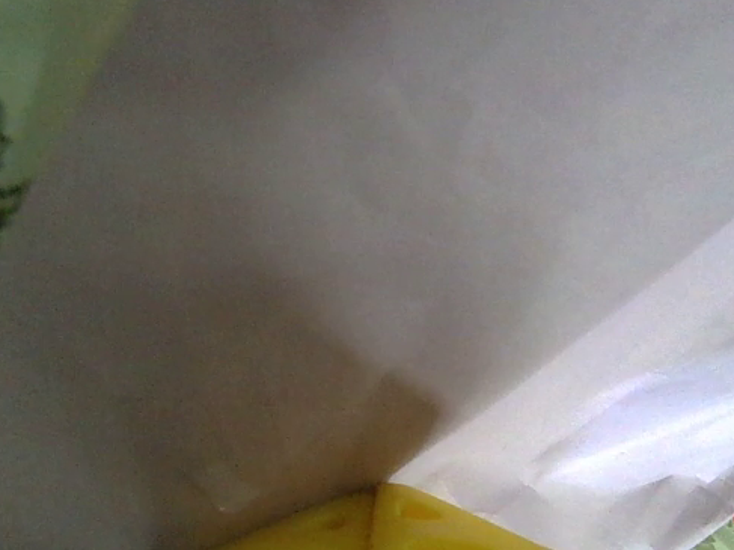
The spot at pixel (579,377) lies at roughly 9.9 centimetres from the camera.
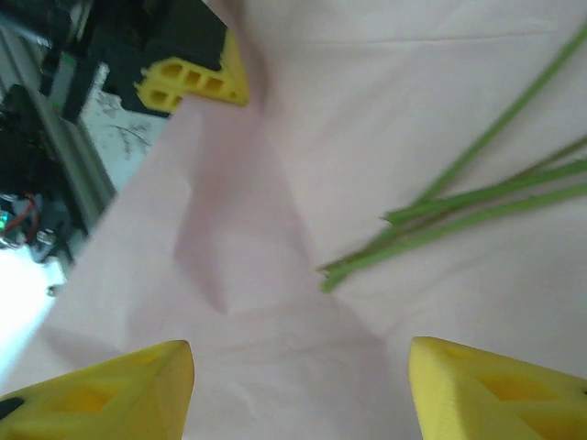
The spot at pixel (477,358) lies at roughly 7.6 centimetres from the camera.
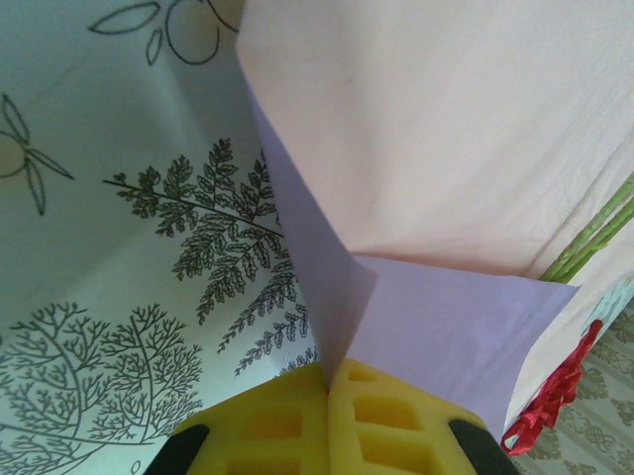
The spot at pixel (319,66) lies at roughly 7.8 centimetres from the camera.
